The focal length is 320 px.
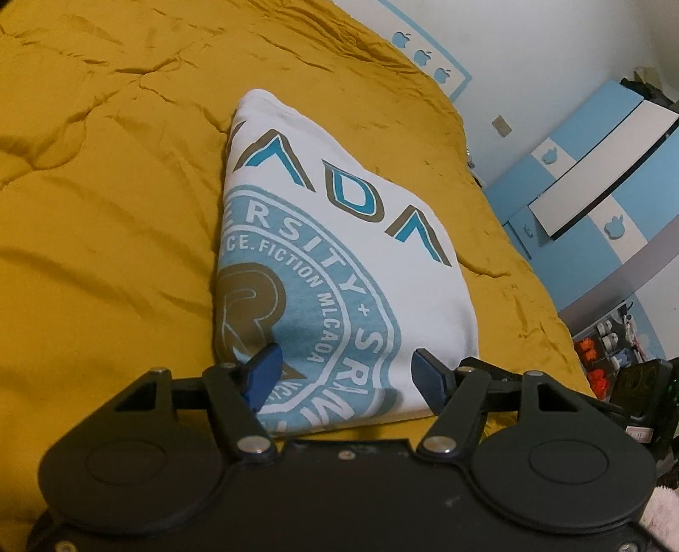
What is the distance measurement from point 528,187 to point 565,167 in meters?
0.337

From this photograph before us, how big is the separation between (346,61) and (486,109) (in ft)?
3.875

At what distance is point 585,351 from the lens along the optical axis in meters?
1.515

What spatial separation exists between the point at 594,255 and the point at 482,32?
1.496 metres

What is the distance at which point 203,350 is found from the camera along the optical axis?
14.1cm

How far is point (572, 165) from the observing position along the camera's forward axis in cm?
164.9

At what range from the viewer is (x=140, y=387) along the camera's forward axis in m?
0.076

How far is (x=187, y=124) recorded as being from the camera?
0.232 meters

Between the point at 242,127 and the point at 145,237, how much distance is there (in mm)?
153

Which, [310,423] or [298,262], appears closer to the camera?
[310,423]

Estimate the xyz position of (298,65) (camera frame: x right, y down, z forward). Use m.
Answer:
(-0.118, -0.505, 0.619)

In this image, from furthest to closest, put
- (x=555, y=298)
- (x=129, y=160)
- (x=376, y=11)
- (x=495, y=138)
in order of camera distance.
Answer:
(x=495, y=138)
(x=555, y=298)
(x=376, y=11)
(x=129, y=160)

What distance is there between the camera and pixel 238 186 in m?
0.201

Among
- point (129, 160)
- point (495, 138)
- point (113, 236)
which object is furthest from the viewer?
point (495, 138)

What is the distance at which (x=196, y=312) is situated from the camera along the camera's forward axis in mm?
148

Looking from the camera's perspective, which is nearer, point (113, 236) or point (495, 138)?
point (113, 236)

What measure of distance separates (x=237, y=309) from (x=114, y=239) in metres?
0.079

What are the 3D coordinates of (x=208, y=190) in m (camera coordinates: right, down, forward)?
(-0.101, -0.063, 0.205)

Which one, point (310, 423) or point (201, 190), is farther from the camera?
point (201, 190)

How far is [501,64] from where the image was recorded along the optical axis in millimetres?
1506

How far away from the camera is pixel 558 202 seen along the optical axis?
1.681 meters

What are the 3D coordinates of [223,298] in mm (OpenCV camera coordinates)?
(-64, 11, 152)

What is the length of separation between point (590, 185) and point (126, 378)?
224.0 cm
